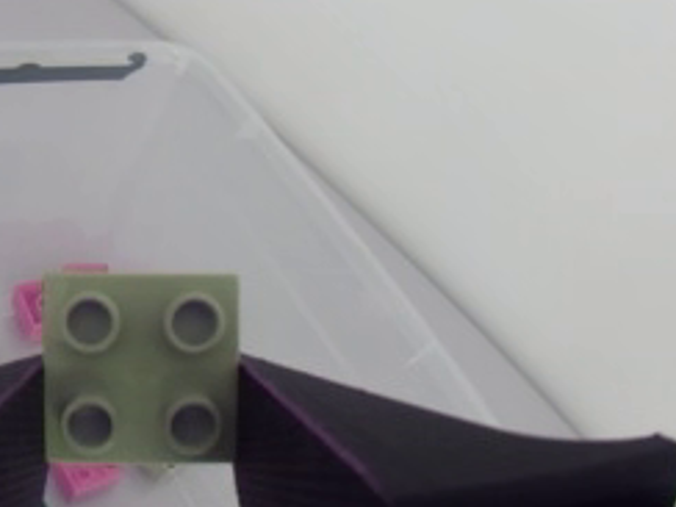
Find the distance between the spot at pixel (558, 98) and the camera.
0.513 metres

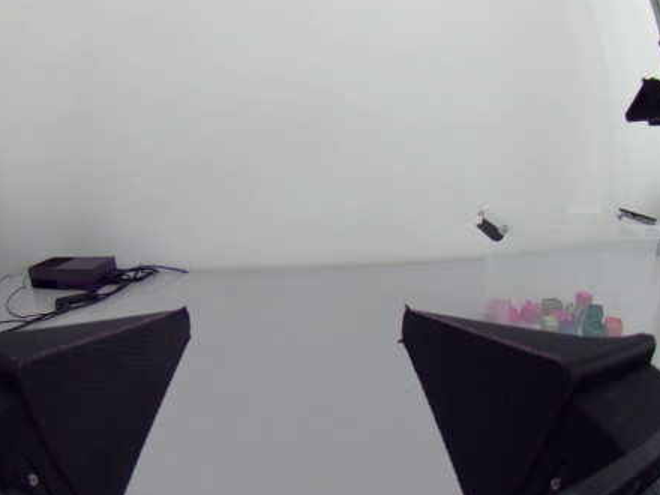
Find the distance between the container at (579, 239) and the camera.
0.322 metres

